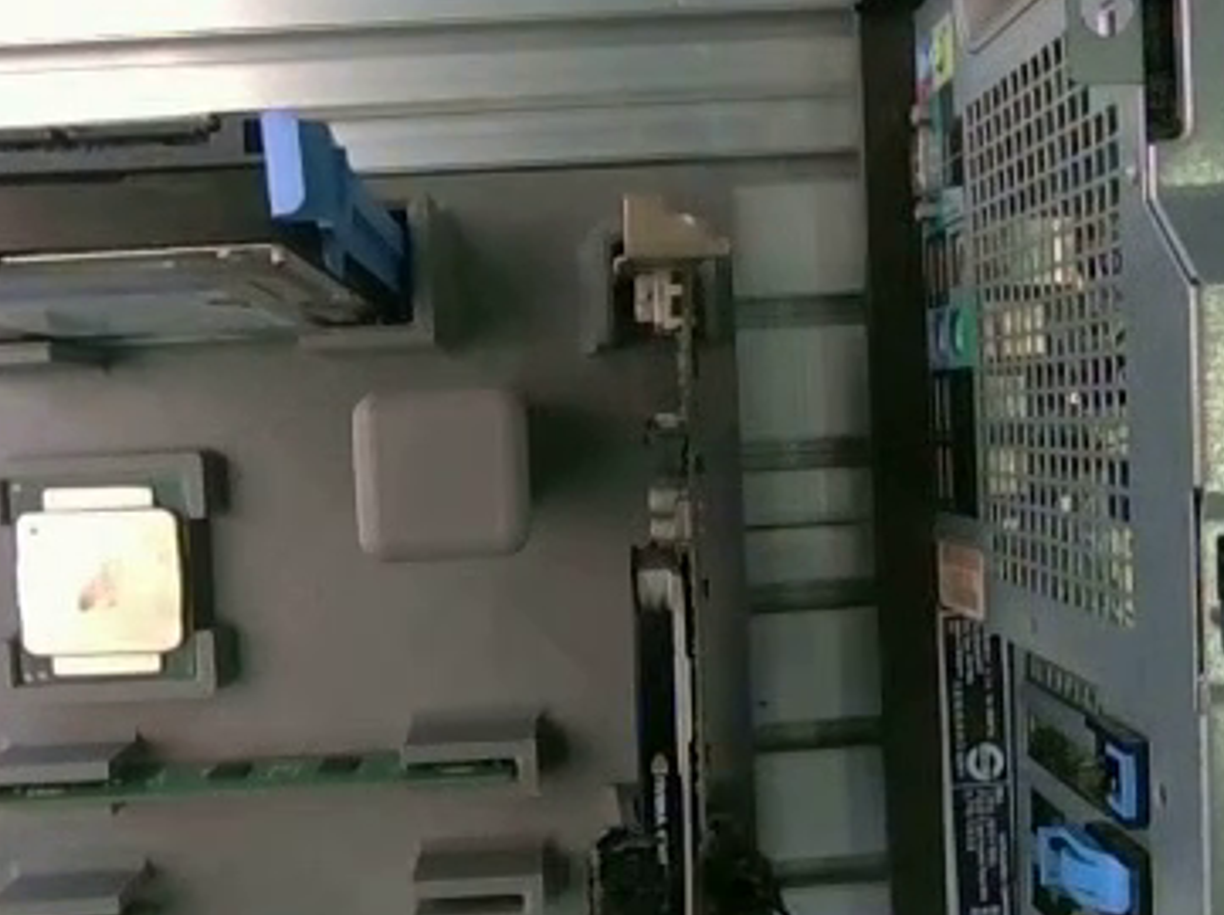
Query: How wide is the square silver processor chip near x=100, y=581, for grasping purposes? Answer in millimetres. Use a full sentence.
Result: A grasp on the square silver processor chip near x=100, y=581 requires a jaw opening of about 43 mm.
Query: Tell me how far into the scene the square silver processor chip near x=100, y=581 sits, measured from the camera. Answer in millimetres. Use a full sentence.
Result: The distance between the lens and the square silver processor chip near x=100, y=581 is 347 mm.
